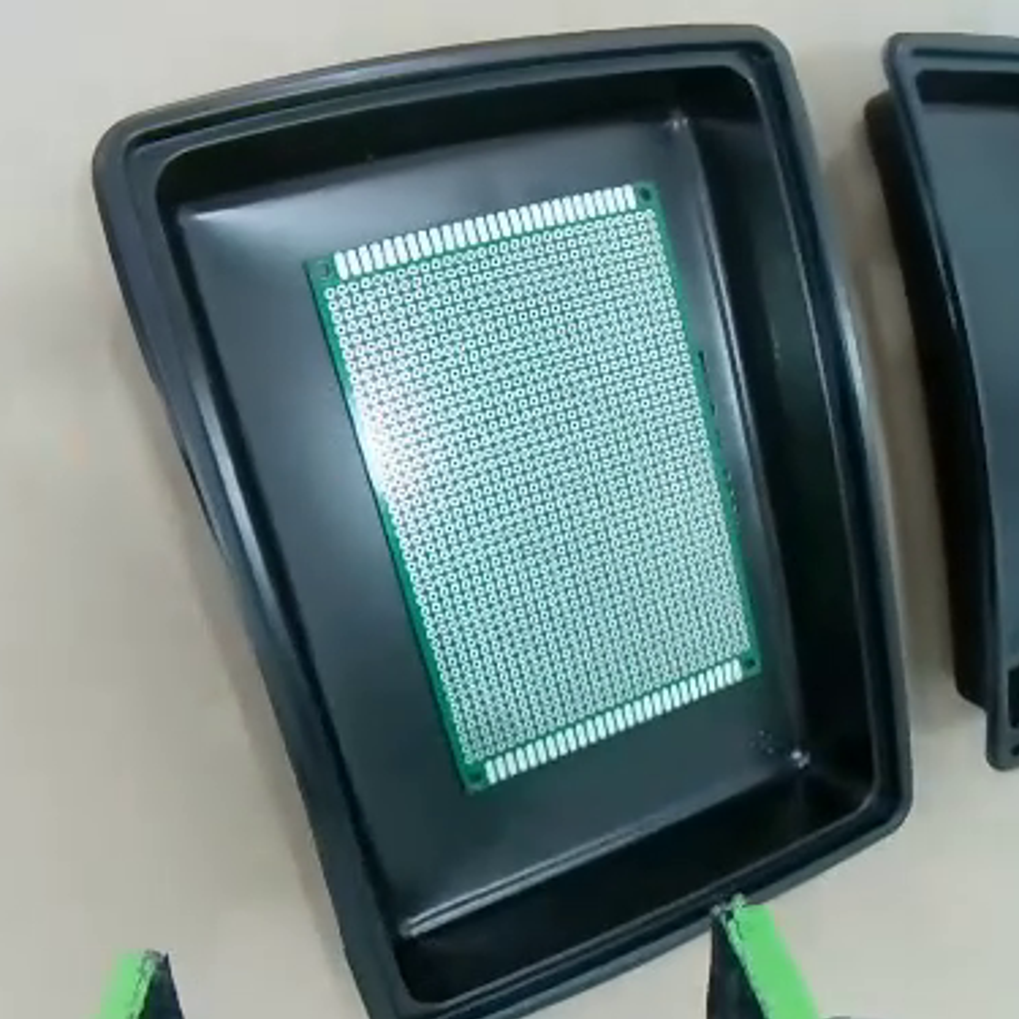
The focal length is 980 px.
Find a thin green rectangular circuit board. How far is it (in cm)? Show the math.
Pixel: (514, 357)
Edge pixels: (479, 218), (621, 732)
Size in the image = sqrt((621 - 479)**2 + (732 - 218)**2) = 533 px
Physical size ~ 11.8 cm
Distance = focal length * physical size / size in the image = 980 * 11.8 / 533 = 21.7 cm
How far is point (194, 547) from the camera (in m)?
0.19
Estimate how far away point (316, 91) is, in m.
0.14
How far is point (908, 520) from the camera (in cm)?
24.3
